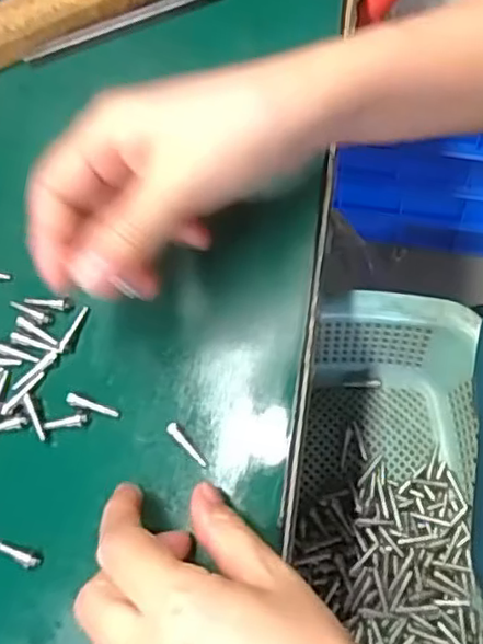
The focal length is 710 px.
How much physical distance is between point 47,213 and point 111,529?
12.5 centimetres

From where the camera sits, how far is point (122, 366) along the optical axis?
1.183 ft

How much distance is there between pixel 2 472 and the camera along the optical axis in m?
0.355

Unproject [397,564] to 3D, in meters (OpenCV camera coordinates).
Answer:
(0.094, 0.141, 0.432)

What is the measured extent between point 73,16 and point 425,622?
401 millimetres

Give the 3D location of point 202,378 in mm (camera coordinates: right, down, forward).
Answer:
(-16, 25, 354)

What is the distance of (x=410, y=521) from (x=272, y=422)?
15.2 cm

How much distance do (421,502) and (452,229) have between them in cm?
63.8

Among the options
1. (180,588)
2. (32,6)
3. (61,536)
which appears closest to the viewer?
(180,588)

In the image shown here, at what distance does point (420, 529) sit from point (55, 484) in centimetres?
21.4

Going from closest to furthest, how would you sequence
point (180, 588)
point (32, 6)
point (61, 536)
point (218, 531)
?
point (180, 588) → point (218, 531) → point (61, 536) → point (32, 6)

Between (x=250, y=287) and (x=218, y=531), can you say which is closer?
(x=218, y=531)

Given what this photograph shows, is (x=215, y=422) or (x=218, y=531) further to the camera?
(x=215, y=422)

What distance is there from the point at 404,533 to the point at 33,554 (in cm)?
21.1

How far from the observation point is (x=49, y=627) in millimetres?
331

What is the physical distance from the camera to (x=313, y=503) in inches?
17.79

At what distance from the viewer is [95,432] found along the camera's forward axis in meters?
0.353

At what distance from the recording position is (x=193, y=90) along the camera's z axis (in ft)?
0.944

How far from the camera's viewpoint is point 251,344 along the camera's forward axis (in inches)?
13.90

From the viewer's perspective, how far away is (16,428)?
35.7 centimetres

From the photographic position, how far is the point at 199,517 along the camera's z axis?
312mm

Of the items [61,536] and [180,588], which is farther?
[61,536]

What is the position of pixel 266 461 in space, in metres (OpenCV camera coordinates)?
(0.014, 0.061, 0.336)
